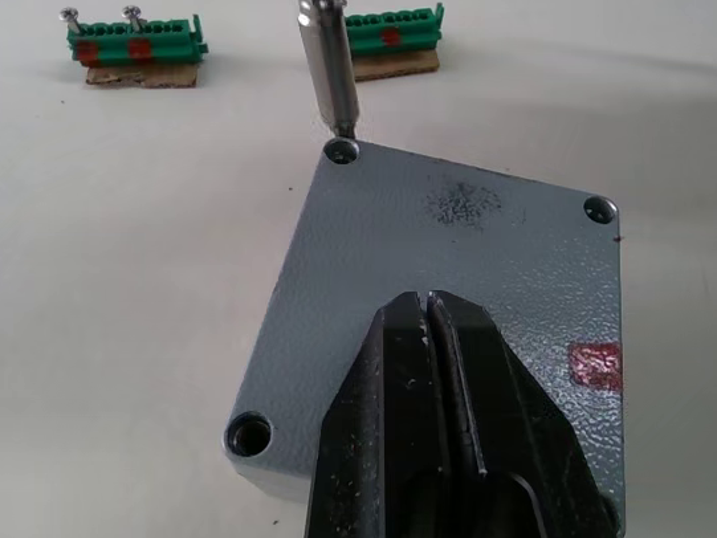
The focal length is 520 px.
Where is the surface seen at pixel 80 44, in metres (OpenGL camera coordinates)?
(-0.103, 0.083, -0.195)

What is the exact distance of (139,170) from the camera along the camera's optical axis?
188mm

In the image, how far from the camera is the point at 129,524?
134 mm

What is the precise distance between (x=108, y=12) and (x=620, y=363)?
0.238 m

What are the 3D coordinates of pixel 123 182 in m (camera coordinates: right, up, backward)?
(-0.082, 0.030, -0.185)

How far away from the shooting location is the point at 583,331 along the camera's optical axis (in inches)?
4.05

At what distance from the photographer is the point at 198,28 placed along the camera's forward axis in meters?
0.201

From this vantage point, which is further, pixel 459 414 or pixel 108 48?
pixel 108 48

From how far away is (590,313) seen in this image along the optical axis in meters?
0.105

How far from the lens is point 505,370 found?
7.7 cm

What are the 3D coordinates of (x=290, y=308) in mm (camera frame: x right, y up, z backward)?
(-13, -7, -101)

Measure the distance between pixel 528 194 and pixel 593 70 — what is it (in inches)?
5.65

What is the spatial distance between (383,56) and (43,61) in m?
0.136

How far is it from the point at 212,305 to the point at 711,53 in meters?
0.253

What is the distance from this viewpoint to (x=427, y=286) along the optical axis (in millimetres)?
104

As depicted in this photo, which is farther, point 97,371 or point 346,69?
point 97,371

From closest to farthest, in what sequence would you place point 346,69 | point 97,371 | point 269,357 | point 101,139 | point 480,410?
point 480,410, point 269,357, point 346,69, point 97,371, point 101,139

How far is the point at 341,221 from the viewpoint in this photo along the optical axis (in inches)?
4.42

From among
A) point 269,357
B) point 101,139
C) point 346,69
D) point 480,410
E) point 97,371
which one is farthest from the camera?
point 101,139

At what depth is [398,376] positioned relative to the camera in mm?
75

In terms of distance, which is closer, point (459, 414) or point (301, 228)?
point (459, 414)

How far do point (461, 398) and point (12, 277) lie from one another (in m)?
0.155

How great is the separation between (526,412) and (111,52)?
0.201m
